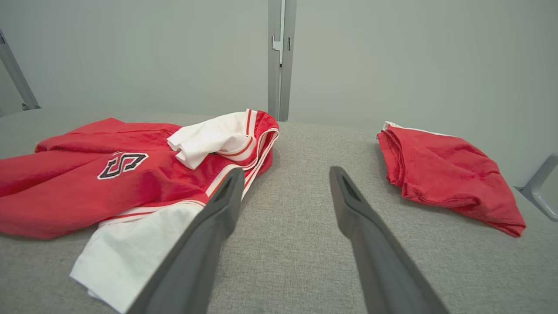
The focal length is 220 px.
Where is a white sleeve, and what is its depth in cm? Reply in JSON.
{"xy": [218, 135], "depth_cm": 26.1}
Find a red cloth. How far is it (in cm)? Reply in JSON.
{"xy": [446, 175], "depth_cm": 27.1}
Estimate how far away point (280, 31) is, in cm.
62.6
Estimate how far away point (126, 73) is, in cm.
74.7
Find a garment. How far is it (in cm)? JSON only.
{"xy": [134, 238], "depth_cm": 17.9}
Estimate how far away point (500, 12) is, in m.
0.523
